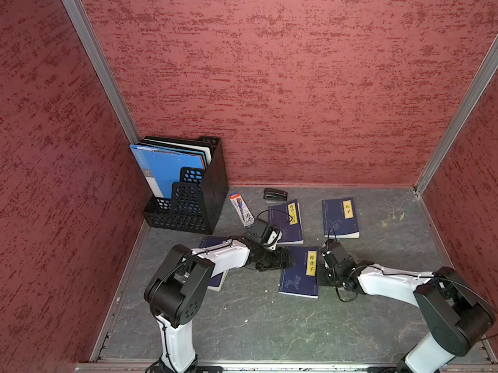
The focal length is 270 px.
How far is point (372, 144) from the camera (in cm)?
108.7
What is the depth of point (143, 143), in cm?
93.2
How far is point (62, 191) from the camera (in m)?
0.717
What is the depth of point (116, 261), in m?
0.974
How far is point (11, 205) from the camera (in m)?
0.582
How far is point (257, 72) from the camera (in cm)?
87.2
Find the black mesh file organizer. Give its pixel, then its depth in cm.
(197, 188), 86.7 cm
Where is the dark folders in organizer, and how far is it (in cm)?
(204, 148), 91.7 cm
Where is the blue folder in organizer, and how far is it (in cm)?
(164, 170), 92.7 cm
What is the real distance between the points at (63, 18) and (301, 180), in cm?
92.5
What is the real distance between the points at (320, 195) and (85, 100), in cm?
89.1
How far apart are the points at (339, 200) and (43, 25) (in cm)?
106.1
